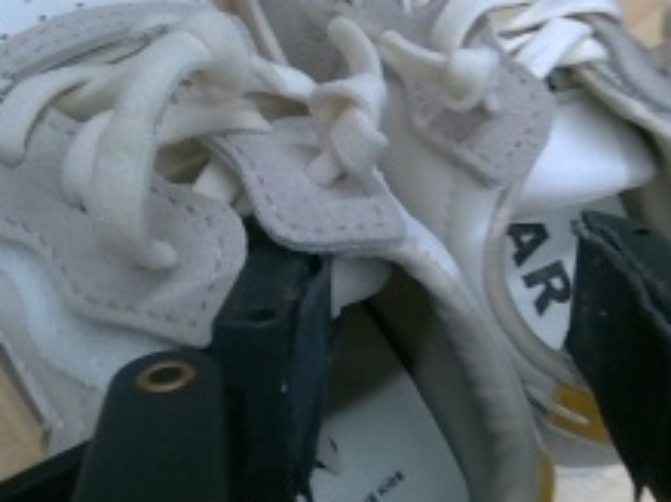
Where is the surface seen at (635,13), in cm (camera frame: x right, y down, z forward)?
(9.4, -7.4, 19.8)

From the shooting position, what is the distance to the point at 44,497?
6.5cm

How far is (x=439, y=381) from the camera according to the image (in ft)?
0.358

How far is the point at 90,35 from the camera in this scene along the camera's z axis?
0.107 m

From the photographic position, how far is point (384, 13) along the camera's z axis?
11.3 cm

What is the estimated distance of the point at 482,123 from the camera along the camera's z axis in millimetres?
98

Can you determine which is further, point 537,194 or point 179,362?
point 537,194

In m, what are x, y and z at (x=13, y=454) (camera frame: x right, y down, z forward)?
(-0.061, 0.039, 0.133)

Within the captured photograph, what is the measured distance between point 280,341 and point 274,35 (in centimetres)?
8.6

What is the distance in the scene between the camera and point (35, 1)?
0.111 meters

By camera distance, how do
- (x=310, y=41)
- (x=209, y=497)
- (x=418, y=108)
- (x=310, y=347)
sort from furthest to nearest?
1. (x=310, y=41)
2. (x=418, y=108)
3. (x=310, y=347)
4. (x=209, y=497)

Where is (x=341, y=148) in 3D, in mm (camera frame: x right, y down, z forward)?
(1, -13, 82)

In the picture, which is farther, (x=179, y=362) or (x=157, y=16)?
(x=157, y=16)

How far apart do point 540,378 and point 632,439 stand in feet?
0.054

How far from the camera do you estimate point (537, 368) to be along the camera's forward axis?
0.300 feet

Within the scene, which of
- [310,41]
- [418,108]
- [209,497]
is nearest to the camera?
[209,497]

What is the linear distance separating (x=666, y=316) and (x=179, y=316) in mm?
54

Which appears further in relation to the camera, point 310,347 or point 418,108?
point 418,108

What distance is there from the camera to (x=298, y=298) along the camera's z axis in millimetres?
75

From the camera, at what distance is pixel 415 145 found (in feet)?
0.339

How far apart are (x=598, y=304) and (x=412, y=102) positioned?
42mm

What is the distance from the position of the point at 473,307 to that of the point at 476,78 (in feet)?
0.111

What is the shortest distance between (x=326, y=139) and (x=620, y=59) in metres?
0.060
